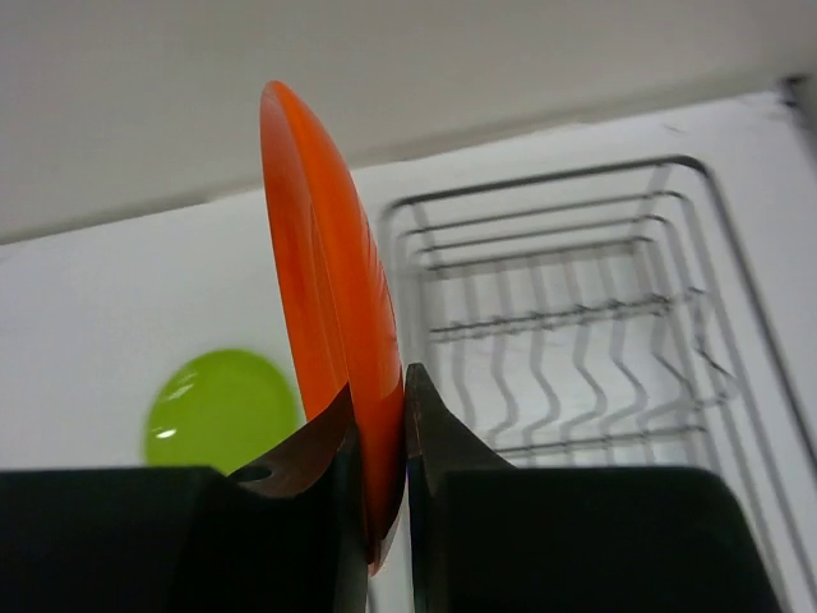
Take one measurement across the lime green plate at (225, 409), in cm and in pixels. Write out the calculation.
Actual size ≈ 14.9 cm
Edge pixels: (144, 454), (282, 375)
Size in pixels = sqrt((282 - 144)^2 + (454 - 375)^2) = 159 px
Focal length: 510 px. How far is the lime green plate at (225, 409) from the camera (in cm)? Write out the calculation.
Distance = focal length * actual size / size in pixels = 510 * 14.9 / 159 = 47.8 cm
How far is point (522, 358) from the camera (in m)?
0.447
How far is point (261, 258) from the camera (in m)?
0.523
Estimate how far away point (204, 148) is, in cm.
49.5
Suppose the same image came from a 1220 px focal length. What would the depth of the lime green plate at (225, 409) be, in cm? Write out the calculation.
Distance = focal length * actual size / size in pixels = 1220 * 14.9 / 159 = 114.3 cm
